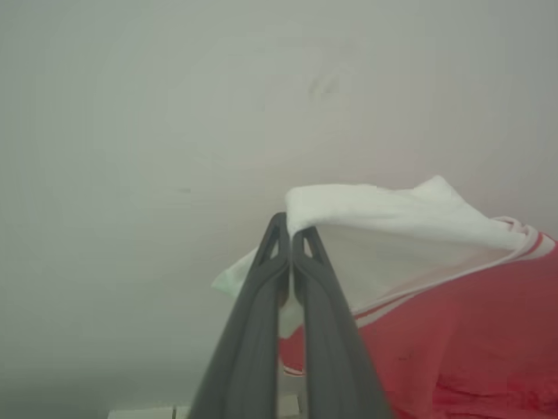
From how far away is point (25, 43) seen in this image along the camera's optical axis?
0.655 feet

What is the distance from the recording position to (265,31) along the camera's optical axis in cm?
20.1

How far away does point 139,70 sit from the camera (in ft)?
0.690

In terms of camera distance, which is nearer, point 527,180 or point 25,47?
point 25,47

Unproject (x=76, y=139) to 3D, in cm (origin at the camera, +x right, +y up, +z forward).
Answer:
(-16.0, 5.5, 23.2)

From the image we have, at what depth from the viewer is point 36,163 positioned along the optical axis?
0.782 ft

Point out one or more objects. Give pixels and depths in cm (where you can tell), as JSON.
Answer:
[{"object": "white sleeve", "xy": [394, 213]}, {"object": "pale wall", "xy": [104, 116], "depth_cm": 22.5}]

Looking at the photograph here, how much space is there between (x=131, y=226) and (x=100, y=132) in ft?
0.278

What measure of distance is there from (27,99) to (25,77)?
0.052 ft

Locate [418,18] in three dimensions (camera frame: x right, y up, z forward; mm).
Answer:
(105, 144, 200)

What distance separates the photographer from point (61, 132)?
0.229 metres

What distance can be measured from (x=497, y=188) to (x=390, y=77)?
6.30 inches

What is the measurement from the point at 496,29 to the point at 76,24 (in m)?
0.309

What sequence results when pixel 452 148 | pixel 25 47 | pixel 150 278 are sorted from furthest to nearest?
pixel 150 278 > pixel 452 148 > pixel 25 47

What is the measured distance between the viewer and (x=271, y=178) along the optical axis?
10.17 inches

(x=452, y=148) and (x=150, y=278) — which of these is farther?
(x=150, y=278)

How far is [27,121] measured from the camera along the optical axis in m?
0.223

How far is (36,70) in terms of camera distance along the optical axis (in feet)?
0.682
